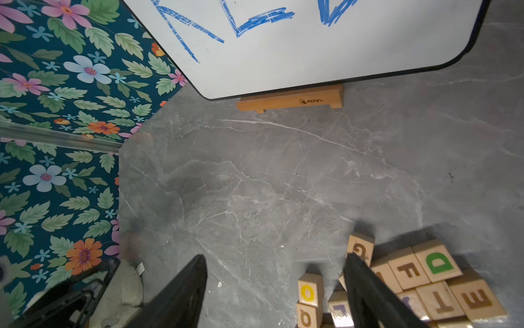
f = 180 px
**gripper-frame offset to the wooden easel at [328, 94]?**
right 0.079 m, up 0.049 m and forward 0.205 m

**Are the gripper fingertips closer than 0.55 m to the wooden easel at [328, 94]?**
yes

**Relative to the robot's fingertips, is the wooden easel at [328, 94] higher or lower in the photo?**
higher

